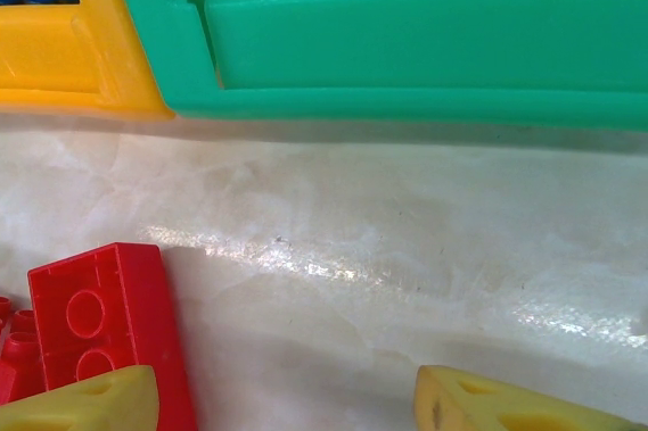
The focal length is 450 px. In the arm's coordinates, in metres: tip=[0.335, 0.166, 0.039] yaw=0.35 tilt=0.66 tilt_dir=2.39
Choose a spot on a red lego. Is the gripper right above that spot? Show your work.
Red lego: at (103, 300)
Going straight down, the gripper lands at: (322, 363)
Error right in the picture ≈ -0.054 m
Error up in the picture ≈ 0.018 m
Picture right, in the arm's axes = (cos(yaw), sin(yaw)) = (cos(0.35), sin(0.35)) = (0.939, 0.343)
Picture up, in the arm's axes = (-sin(yaw), cos(yaw)) = (-0.343, 0.939)
Move = error right × picture right + error up × picture up = -0.054 × (0.939, 0.343) + 0.018 × (-0.343, 0.939) = (-0.057, -0.002) m
Target = tip + move = (0.335, 0.166) + (-0.057, -0.002) = (0.278, 0.164) m
Distance to move = √((-0.057)² + (-0.002)²) = 0.057 m
Lined up (within 0.02 m)? 0.057 ≥ 0.02, so no
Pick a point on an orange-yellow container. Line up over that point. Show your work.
Orange-yellow container: at (47, 58)
Going straight down, the gripper lands at: (322, 363)
Error right in the picture ≈ -0.058 m
Error up in the picture ≈ 0.078 m
Picture right, in the arm's axes = (cos(yaw), sin(yaw)) = (cos(0.35), sin(0.35)) = (0.939, 0.343)
Picture up, in the arm's axes = (-sin(yaw), cos(yaw)) = (-0.343, 0.939)
Move = error right × picture right + error up × picture up = -0.058 × (0.939, 0.343) + 0.078 × (-0.343, 0.939) = (-0.081, 0.053) m
Target = tip + move = (0.335, 0.166) + (-0.081, 0.053) = (0.254, 0.219) m
Distance to move = √((-0.081)² + 0.053²) = 0.097 m
Lined up before the move (within 0.02 m)? 0.097 ≥ 0.02, so no
